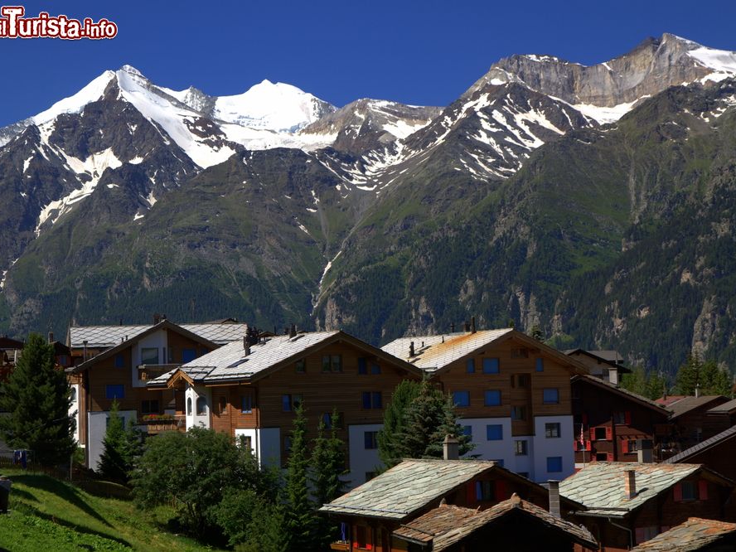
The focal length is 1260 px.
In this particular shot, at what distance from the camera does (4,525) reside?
152 ft

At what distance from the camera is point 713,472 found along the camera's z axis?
191 feet

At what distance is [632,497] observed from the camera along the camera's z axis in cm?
5619

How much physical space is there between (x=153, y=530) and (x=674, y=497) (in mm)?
27151

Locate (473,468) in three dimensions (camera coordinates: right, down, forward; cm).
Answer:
(443, 808, 5299)

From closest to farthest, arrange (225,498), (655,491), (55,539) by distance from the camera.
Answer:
1. (55,539)
2. (655,491)
3. (225,498)

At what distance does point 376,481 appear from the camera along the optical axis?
5647 centimetres

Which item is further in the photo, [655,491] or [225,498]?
[225,498]

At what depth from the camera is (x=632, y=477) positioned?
185 feet

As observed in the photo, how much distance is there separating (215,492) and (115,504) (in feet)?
21.3

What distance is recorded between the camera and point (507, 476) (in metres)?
53.6

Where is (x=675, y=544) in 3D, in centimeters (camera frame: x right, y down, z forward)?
(993, 865, 4083)

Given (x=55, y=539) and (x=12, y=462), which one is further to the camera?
(x=12, y=462)

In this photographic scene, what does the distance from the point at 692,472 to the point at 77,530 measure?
27252 millimetres

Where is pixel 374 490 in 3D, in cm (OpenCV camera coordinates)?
(27, 933, 5506)

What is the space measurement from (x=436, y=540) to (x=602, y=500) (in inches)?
655

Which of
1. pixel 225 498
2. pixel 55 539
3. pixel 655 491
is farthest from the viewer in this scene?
pixel 225 498

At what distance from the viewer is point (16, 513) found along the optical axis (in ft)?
167

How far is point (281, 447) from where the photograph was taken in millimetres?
79347

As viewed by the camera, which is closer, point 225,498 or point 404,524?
point 404,524

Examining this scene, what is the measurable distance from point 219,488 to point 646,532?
24.9 metres

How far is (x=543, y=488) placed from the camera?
55.3 metres

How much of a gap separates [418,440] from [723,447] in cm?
2032
